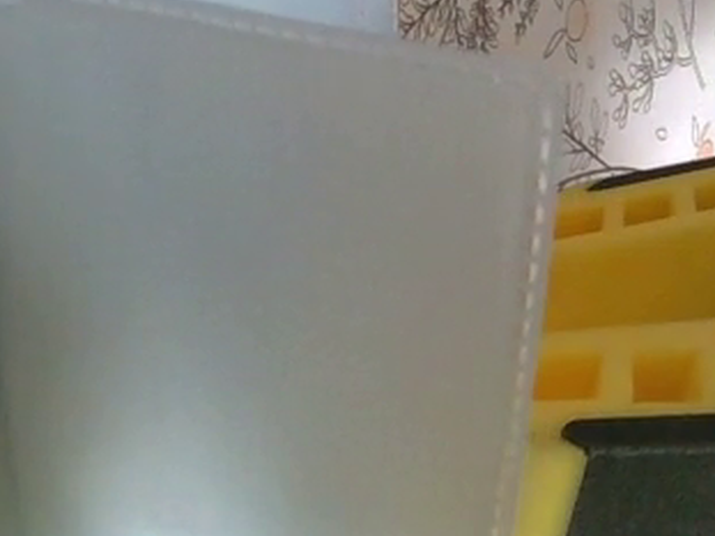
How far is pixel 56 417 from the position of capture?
9.4 cm

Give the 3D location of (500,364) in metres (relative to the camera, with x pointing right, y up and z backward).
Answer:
(0.011, -0.007, -0.069)

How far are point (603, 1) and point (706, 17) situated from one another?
0.064 m

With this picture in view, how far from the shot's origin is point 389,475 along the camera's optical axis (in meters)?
0.077

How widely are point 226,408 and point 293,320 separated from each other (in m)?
0.013

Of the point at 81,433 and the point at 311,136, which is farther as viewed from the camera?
the point at 81,433

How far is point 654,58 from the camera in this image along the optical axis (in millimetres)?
221

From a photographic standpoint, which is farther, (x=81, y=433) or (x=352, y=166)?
(x=81, y=433)

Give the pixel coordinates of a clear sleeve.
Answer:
[240, 373]

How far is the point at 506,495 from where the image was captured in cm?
7.4

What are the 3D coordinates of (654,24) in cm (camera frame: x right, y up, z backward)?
(7.1, 5.8, -21.7)

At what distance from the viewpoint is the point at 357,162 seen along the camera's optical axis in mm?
69

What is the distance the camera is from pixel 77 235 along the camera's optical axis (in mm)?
84

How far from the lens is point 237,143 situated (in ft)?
0.239

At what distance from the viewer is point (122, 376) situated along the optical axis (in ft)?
0.289
